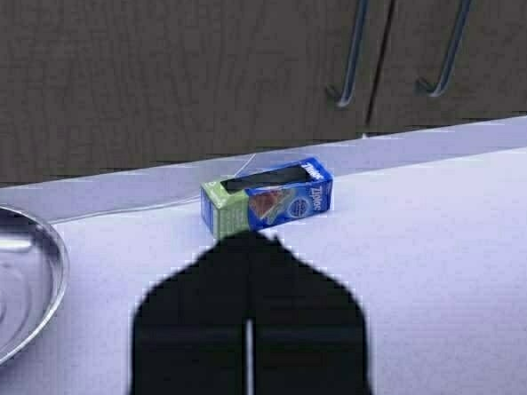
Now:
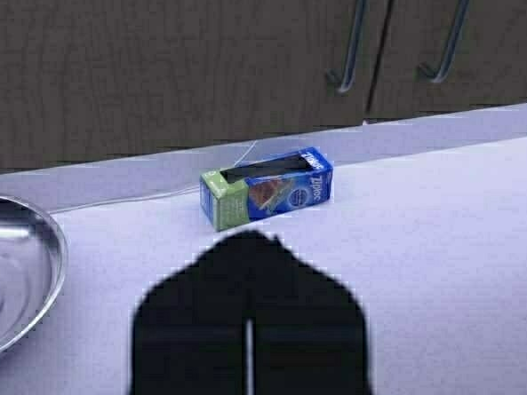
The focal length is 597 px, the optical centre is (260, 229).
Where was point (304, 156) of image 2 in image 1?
[304, 167]
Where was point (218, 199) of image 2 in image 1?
[218, 209]
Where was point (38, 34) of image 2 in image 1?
[41, 48]
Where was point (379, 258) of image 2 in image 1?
[379, 269]
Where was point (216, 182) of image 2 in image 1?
[216, 192]
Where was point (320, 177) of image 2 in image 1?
[320, 188]
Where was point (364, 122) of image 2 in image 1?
[364, 136]
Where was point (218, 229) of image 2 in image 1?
[218, 240]
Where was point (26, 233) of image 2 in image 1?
[26, 242]
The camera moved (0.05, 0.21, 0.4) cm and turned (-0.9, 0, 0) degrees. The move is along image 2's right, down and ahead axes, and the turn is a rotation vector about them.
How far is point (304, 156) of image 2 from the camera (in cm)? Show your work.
Match in image 1: (304, 167)
Lens distortion: small
Corrected for the turn = (304, 167) rotated by (0.9, 0, 0) degrees = (304, 158)
Disparity in y = 158 − 156 = 2 px, too small to triangulate
Depth by eye ≈ 78.1 cm
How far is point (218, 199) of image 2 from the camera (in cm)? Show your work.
Match in image 1: (218, 209)
Lens distortion: small
Corrected for the turn = (218, 209) rotated by (0.9, 0, 0) degrees = (218, 200)
Disparity in y = 200 − 199 = 1 px, too small to triangulate
Depth by eye ≈ 73.5 cm
